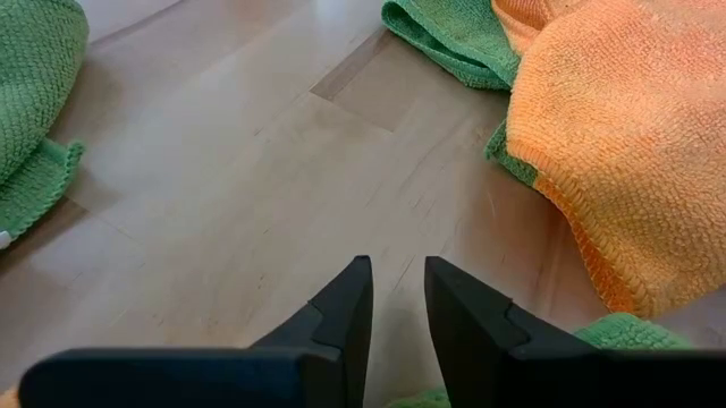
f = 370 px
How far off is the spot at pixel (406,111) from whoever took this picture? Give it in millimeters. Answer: 178
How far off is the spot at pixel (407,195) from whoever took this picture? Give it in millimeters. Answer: 149
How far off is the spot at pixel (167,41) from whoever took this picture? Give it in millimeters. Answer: 181
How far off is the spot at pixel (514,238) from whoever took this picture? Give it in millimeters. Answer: 144
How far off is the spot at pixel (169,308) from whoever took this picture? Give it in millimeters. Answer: 110
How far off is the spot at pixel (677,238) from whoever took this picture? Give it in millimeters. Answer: 110
